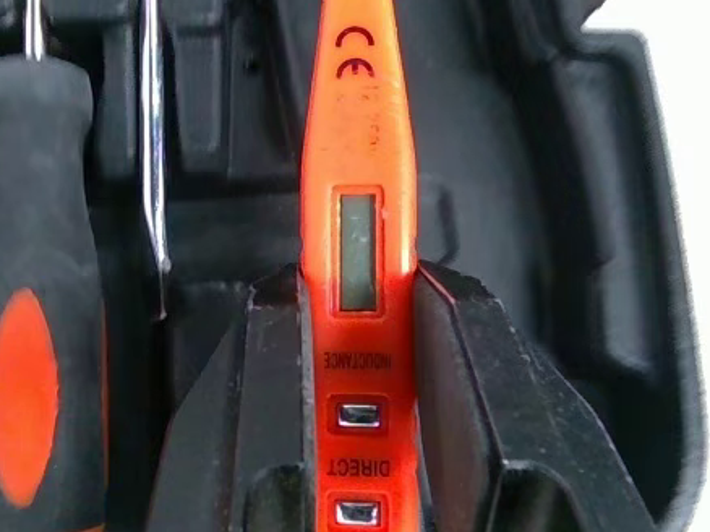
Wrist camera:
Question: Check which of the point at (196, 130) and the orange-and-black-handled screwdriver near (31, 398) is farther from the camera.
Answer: Comparing how far the point at (196, 130) and the orange-and-black-handled screwdriver near (31, 398) are from the camera, the farther is the point at (196, 130).

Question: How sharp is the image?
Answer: Somewhat soft, with a blurry background.

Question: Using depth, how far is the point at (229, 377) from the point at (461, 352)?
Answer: The real-world distance between the point at (229, 377) and the point at (461, 352) is approximately 2.6cm.

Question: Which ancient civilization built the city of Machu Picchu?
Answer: The Inca built Machu Picchu, in the 15th century.

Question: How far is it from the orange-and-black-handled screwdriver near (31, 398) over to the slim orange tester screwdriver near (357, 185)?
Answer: Measured point to point, the orange-and-black-handled screwdriver near (31, 398) and the slim orange tester screwdriver near (357, 185) are 6.1cm apart.

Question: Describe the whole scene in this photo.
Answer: Two dark gripper jaws hold a slim orange tester with a small grey display and two metal contacts. Behind it is a molded black plastic tray. To the left are a black handle with an orange oval and a shiny metal shaft.

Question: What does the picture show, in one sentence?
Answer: It shows a gripper holding an orange electrical tester over a black molded tool tray, with other hand tools at the left.

